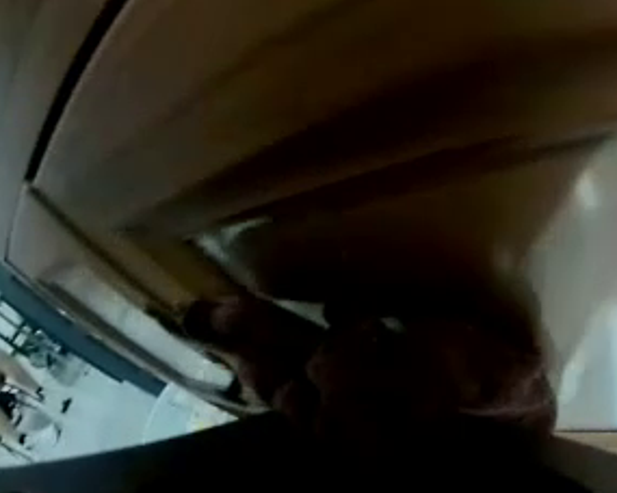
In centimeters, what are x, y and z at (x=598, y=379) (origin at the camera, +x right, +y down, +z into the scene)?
(10.4, 4.9, 8.5)

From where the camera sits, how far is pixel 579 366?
0.084 m

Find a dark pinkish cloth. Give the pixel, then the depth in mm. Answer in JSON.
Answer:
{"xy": [408, 338], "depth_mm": 98}

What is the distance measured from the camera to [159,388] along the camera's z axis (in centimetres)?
99.5

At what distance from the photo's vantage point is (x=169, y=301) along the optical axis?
0.153 m

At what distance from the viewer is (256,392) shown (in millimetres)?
117

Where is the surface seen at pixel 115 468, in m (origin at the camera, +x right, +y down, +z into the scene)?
(-0.051, 0.054, 0.069)

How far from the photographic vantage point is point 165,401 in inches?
29.00

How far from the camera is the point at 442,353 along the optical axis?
93 mm

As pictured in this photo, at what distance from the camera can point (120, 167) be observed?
0.085 m

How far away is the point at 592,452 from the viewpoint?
0.058 meters
